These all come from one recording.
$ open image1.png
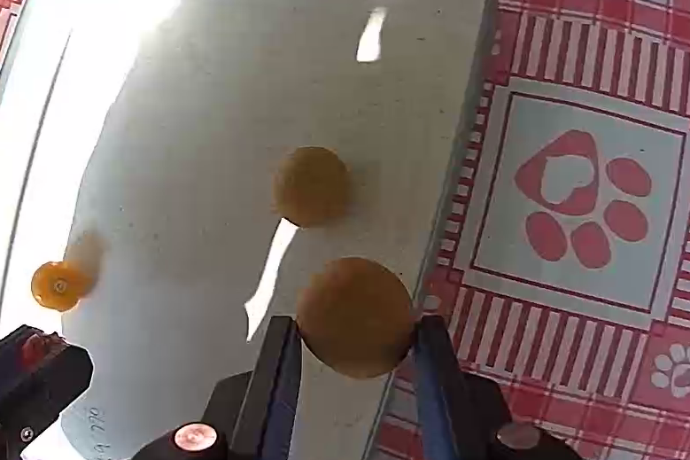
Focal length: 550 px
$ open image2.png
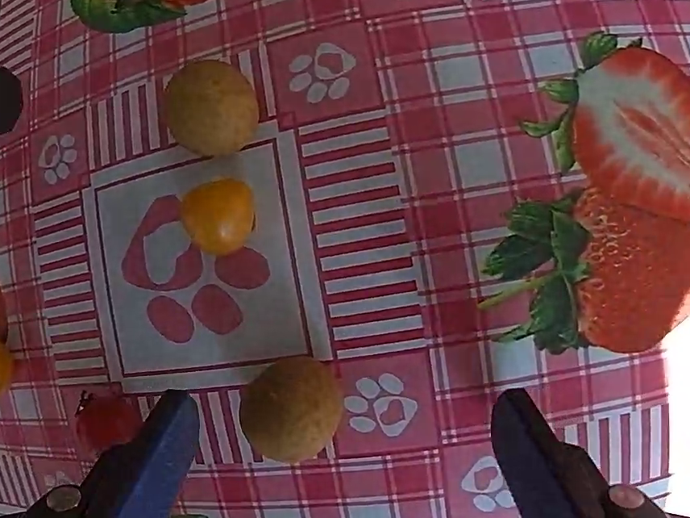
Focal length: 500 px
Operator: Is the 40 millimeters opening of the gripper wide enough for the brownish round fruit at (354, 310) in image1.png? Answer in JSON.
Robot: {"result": true}
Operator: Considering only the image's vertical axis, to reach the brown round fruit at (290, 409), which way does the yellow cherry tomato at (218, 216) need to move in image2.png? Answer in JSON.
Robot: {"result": "down"}
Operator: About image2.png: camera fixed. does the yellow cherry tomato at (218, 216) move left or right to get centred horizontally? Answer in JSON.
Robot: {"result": "right"}
